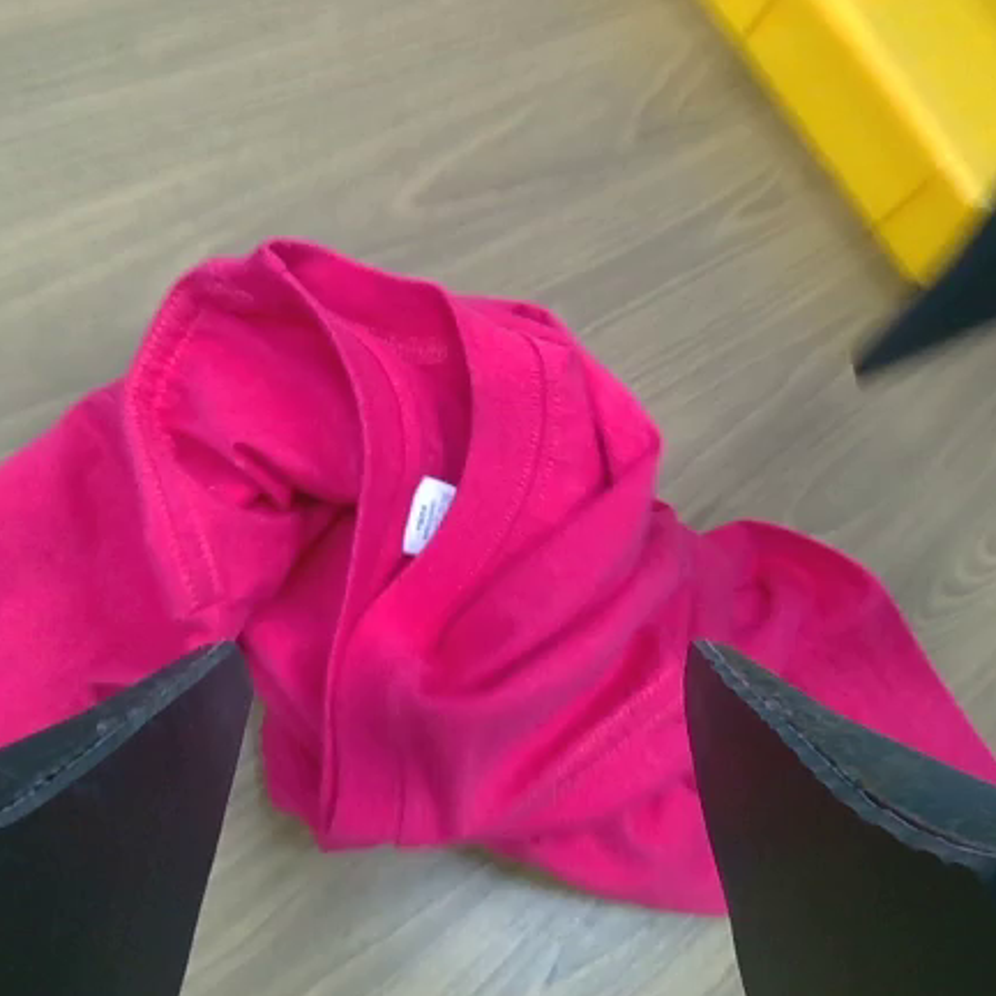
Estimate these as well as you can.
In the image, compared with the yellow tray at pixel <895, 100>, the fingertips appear lower.
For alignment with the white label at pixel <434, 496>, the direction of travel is left.
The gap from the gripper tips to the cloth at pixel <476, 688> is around 10 cm.
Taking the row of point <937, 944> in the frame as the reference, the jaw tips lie above it.
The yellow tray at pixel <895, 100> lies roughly 42 cm from the fingertips.
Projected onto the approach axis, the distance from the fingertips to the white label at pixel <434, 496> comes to 11 cm.
